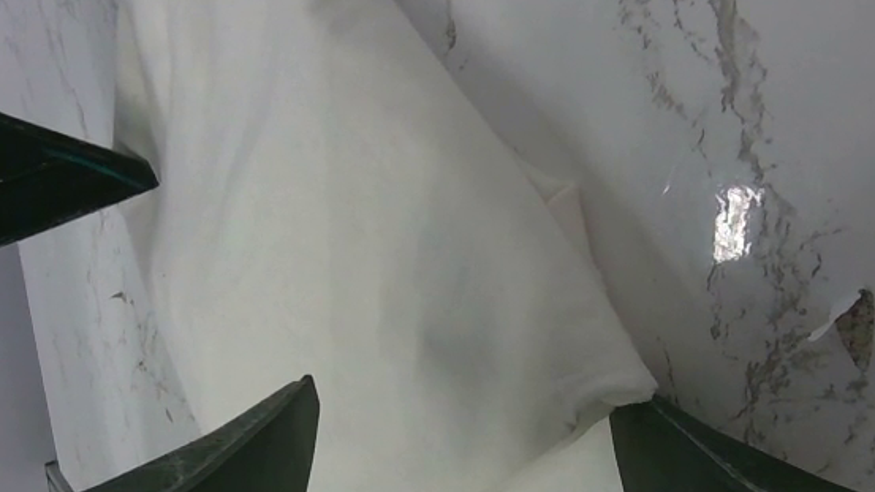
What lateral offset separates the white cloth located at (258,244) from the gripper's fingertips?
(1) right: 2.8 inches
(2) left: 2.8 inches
(2)
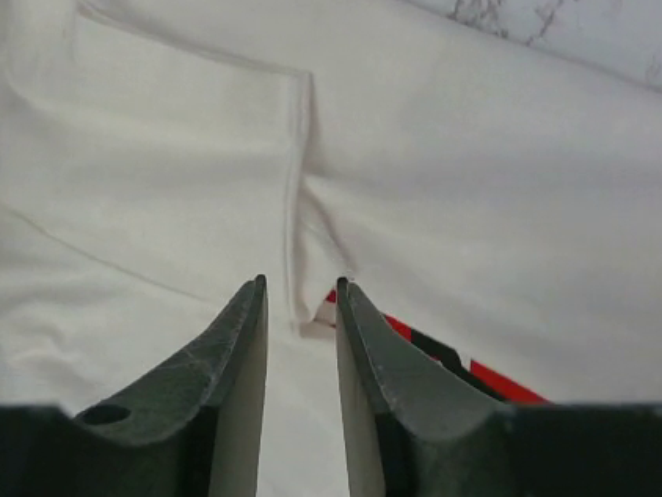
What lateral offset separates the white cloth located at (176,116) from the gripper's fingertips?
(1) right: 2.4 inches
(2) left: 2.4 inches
(2)
